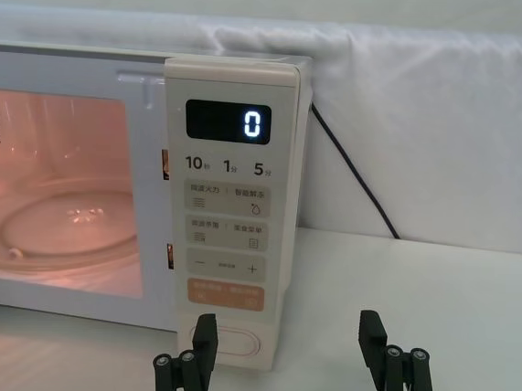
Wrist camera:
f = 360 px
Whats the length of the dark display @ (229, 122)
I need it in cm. around 5.4cm
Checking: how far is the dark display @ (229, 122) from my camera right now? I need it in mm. 224mm from the camera.
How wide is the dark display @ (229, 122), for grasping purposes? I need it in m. Looks like 0.024m.
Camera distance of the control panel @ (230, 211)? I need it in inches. Depth: 9.8in.
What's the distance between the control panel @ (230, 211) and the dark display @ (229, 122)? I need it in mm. Straight line: 61mm.
